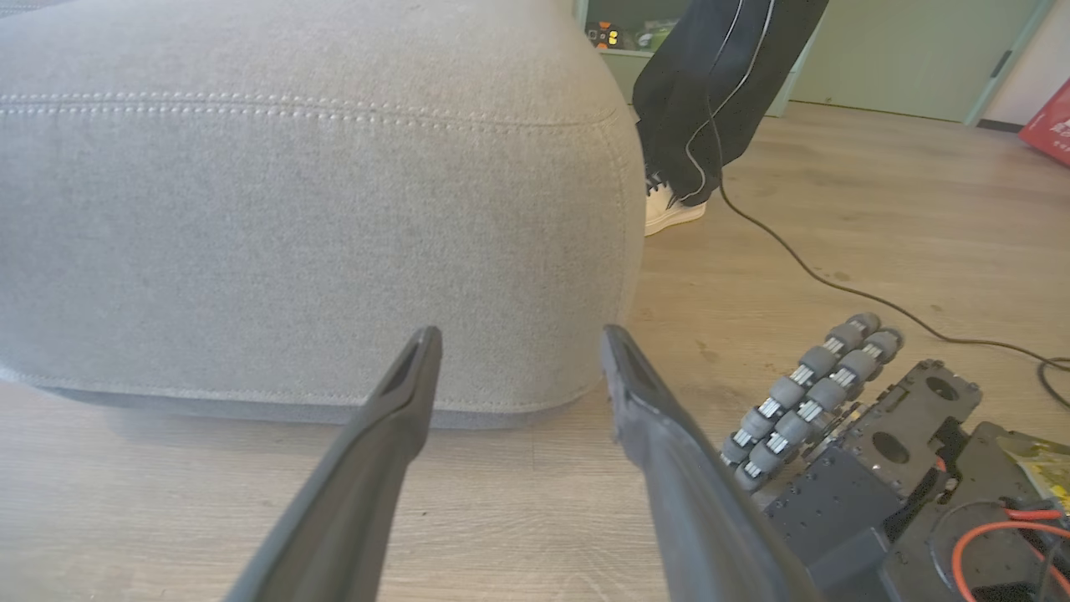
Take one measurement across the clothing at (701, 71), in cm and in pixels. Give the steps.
True span ≈ 22.2 cm
Opposite edges: (659, 47), (766, 109)
Span in the image = √((766 − 659)² + (109 − 47)²) = 124 px
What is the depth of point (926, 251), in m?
0.87
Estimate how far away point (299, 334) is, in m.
0.28
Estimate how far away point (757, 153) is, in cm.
124.1
